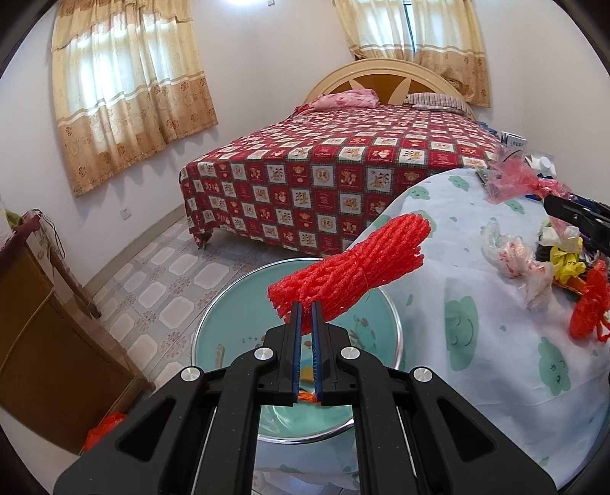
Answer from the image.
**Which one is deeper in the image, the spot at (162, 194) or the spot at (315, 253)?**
the spot at (162, 194)

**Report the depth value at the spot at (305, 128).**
1215 millimetres

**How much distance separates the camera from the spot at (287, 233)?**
1029 millimetres

